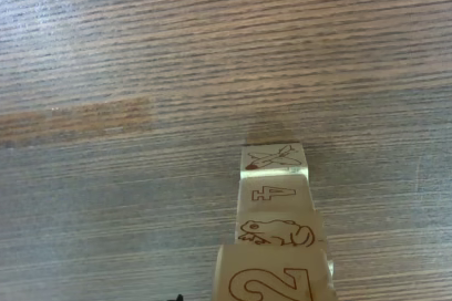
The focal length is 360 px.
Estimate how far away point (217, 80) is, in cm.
16.9
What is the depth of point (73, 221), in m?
0.207
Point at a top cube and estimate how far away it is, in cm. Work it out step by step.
Location: (273, 159)
Endpoints: (242, 160), (305, 160)
Apparent size = 305 - 242 = 63 px
Real size ≈ 2.9 cm
Depth = focal length · real size / apparent size = 360 · 2.9 / 63 = 16.6 cm
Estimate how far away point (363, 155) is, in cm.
18.9
